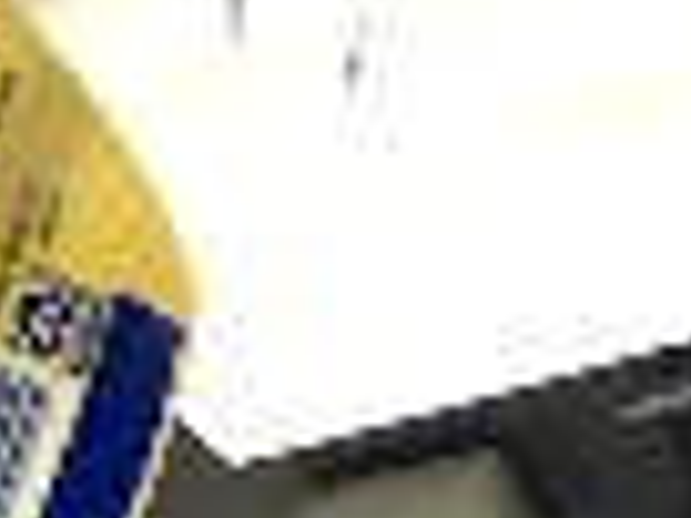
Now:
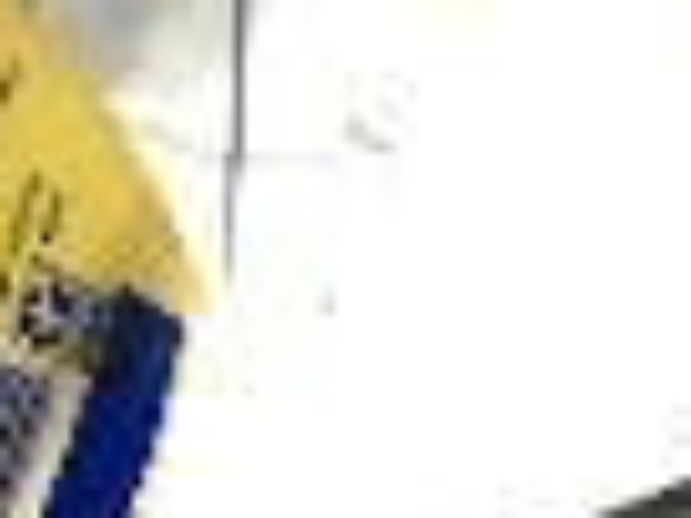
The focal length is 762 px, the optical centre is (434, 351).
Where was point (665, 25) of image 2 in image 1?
out of view
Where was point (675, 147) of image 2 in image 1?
out of view
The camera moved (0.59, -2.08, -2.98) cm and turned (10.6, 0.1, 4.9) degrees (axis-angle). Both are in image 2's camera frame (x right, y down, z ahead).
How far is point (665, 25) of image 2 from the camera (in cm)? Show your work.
Same point in image 1: out of view, so can't triangulate
Depth ≈ 23.4 cm
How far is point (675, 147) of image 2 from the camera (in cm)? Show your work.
Same point in image 1: out of view, so can't triangulate
Depth ≈ 26.4 cm
